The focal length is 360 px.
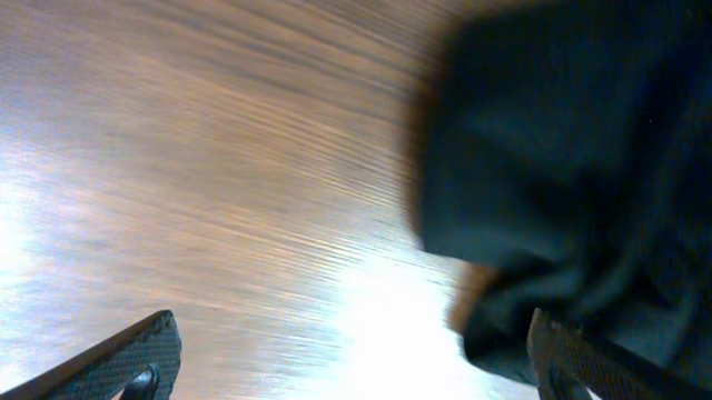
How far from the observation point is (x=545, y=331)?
87mm

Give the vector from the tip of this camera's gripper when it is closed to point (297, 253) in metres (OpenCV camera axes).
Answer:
(-0.026, -0.009, 0.070)

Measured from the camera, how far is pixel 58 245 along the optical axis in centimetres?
14.1

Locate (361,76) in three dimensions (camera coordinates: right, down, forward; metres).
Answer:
(0.002, -0.050, 0.145)

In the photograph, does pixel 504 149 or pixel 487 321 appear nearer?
pixel 504 149

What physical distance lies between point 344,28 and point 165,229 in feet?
0.354

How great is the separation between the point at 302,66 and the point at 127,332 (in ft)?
0.344

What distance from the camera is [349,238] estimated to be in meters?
0.168

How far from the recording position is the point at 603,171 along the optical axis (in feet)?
0.570

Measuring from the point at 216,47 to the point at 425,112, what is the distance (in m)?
0.086

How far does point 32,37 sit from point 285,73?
0.082 m

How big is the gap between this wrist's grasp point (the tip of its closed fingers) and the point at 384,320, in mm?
100

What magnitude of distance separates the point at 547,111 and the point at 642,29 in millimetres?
51

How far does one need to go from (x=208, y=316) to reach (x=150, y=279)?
3.0cm

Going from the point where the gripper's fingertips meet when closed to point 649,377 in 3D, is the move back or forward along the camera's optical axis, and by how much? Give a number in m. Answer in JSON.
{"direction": "back", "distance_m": 0.036}

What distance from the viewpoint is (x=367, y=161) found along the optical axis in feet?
0.516

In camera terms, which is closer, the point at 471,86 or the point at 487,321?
the point at 471,86

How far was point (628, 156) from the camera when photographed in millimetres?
172

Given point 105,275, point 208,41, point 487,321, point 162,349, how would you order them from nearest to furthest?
1. point 162,349
2. point 208,41
3. point 105,275
4. point 487,321

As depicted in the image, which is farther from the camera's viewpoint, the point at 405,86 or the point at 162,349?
the point at 405,86

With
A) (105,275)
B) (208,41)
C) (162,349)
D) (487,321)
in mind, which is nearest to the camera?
(162,349)

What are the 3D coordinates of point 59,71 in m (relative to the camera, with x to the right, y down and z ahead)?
(-0.102, -0.044, 0.122)

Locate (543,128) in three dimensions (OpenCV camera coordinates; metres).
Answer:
(0.083, -0.032, 0.160)

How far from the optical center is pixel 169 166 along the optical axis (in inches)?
5.53

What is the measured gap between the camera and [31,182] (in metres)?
0.132

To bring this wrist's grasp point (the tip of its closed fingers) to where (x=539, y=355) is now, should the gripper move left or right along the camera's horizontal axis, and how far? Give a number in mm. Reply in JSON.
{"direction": "right", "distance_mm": 47}

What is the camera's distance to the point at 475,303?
0.653ft
